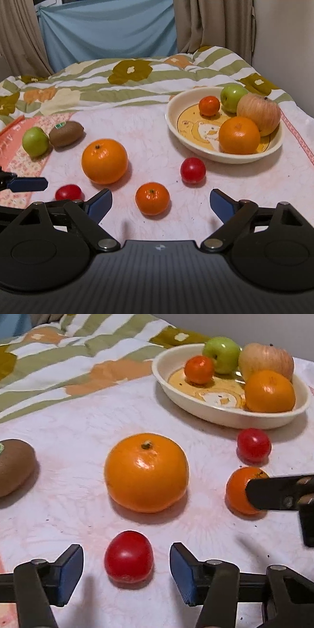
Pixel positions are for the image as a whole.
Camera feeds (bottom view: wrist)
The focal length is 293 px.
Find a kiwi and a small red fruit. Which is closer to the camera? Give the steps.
Kiwi: pixel (3, 467), depth ≈ 21.3 cm
Small red fruit: pixel (128, 557), depth ≈ 16.5 cm
Depths: 16.5 < 21.3
Closer to the camera: small red fruit
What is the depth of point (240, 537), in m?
0.198
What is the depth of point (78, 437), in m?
0.284
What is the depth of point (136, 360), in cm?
78.5
